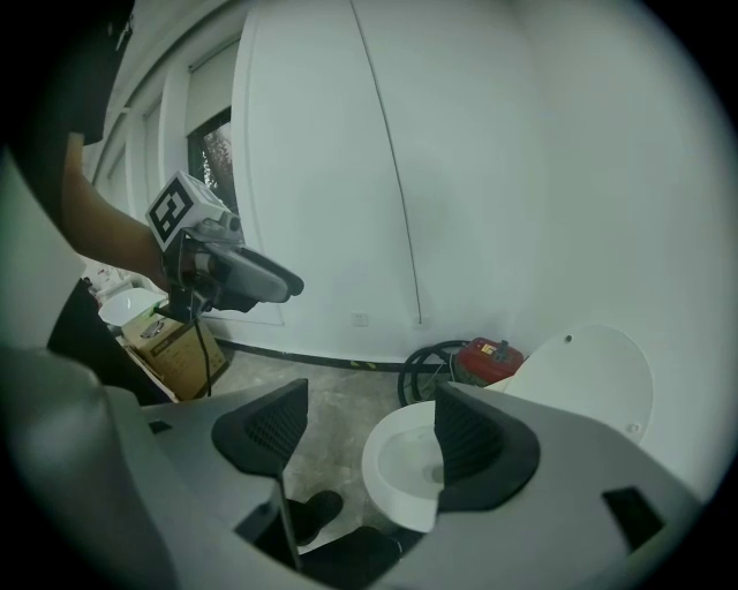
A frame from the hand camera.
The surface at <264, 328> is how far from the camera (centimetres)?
108.0 centimetres
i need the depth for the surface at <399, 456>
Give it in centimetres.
41.8 centimetres
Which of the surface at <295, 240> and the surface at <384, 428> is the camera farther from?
the surface at <295, 240>
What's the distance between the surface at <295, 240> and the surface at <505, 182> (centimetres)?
100.7 centimetres
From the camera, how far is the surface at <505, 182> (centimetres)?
57.0 centimetres
